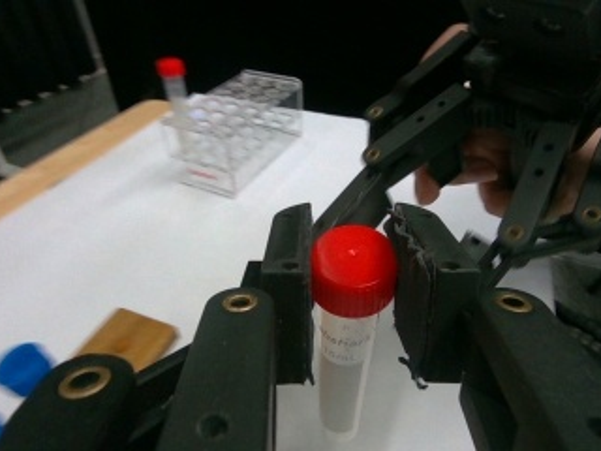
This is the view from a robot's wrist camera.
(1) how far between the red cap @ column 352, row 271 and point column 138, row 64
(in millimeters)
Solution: 1462 millimeters
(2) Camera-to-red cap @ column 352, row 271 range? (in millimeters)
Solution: 83 millimeters
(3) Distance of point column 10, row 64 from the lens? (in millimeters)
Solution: 2019 millimeters
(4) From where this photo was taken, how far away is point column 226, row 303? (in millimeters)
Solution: 71 millimeters
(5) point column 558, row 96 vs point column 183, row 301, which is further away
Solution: Point column 183, row 301
